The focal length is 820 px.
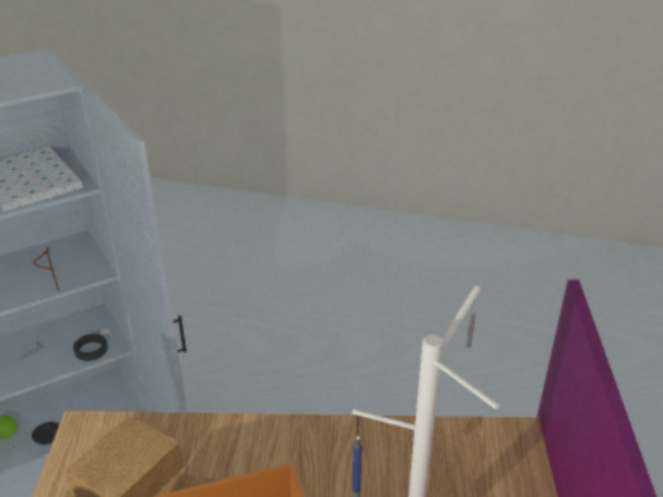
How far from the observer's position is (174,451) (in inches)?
56.11

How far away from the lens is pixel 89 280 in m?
2.444

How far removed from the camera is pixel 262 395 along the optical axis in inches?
114.20

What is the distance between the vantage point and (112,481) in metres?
1.357

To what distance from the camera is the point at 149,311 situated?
7.523 ft

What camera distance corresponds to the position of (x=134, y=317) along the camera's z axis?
8.141 ft
